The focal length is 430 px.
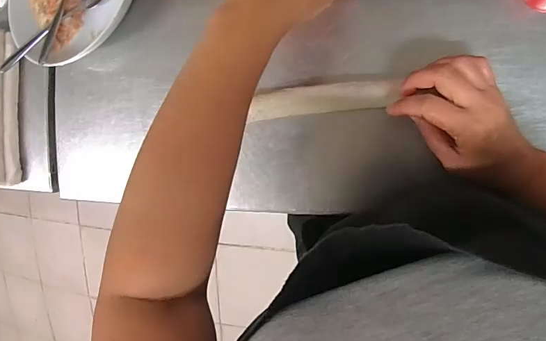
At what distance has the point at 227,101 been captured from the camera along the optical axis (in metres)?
0.28

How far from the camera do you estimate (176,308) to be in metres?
0.27

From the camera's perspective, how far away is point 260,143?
1.425ft

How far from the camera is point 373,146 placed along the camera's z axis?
0.68 meters

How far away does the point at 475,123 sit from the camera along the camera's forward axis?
0.31m

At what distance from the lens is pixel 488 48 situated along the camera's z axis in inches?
14.43

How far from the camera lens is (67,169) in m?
0.50

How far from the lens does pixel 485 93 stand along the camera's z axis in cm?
31.2
